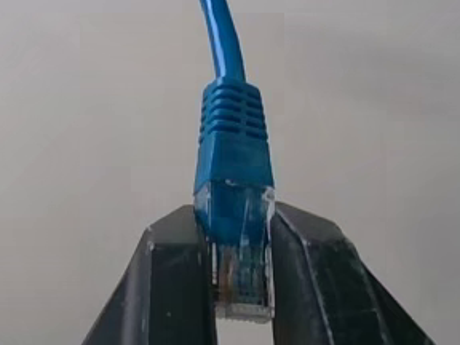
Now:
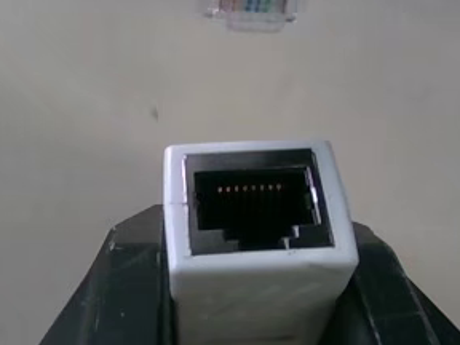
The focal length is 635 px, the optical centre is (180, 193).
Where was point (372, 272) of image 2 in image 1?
on the gripper
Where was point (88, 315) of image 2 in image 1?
on the gripper
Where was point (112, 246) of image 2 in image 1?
on the gripper
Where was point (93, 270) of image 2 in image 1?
on the gripper
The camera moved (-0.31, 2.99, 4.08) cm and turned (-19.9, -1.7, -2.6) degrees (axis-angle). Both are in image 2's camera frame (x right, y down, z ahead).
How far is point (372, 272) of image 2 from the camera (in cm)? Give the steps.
In image 1: it moves with the camera, so can't triangulate
Depth ≈ 7.5 cm
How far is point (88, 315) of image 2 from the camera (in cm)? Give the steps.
In image 1: it moves with the camera, so can't triangulate
Depth ≈ 6.9 cm
